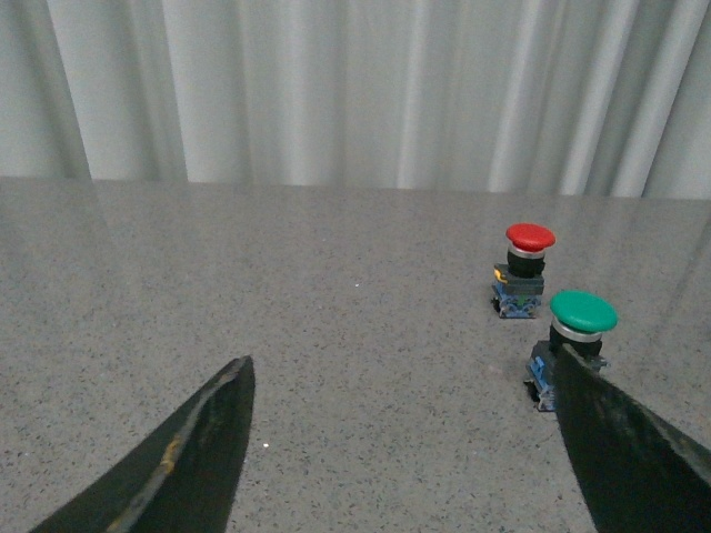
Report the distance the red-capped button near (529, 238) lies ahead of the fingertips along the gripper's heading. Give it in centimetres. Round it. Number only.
24
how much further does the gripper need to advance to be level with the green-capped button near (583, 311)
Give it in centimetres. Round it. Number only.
14
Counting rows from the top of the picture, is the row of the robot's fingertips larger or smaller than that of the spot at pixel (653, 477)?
smaller
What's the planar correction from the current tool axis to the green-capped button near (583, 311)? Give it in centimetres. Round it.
13 to the right; 8 down
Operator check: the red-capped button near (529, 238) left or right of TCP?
right
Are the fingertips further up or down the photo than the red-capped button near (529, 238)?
down
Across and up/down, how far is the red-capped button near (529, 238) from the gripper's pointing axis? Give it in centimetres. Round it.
13 to the right; 8 down
